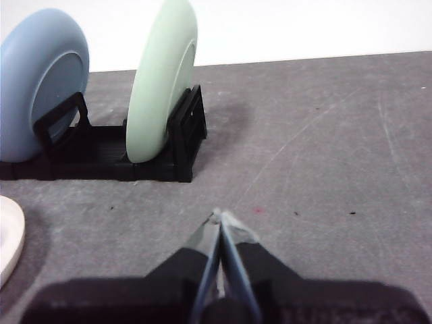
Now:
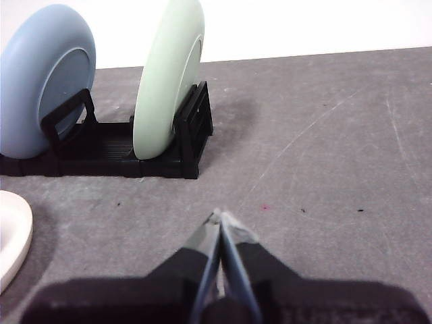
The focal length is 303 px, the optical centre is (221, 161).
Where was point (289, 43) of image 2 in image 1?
[282, 47]
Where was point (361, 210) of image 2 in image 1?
[353, 213]
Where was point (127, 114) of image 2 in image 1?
[120, 117]
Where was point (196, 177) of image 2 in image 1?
[189, 181]
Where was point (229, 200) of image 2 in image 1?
[223, 203]
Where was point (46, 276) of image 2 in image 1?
[38, 280]
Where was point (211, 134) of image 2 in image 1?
[205, 138]
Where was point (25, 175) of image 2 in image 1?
[18, 178]
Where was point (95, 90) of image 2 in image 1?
[89, 94]
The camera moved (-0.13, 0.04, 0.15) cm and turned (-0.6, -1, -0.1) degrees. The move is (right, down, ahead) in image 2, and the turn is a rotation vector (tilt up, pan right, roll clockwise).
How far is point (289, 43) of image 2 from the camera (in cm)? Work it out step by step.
Match in image 1: (282, 47)
Lens distortion: small
Corrected for the turn = (282, 47) rotated by (0.6, 1, 0.1) degrees = (288, 43)
Parallax in x = 288 - 289 = -1 px, too small to triangulate
Depth by eye ≈ 70.1 cm
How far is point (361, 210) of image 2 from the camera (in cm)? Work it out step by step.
Match in image 1: (353, 213)
Lens distortion: small
Corrected for the turn = (353, 213) rotated by (0.6, 1, 0.1) degrees = (359, 210)
Parallax in x = 359 - 361 = -2 px, too small to triangulate
Depth by eye ≈ 29.2 cm
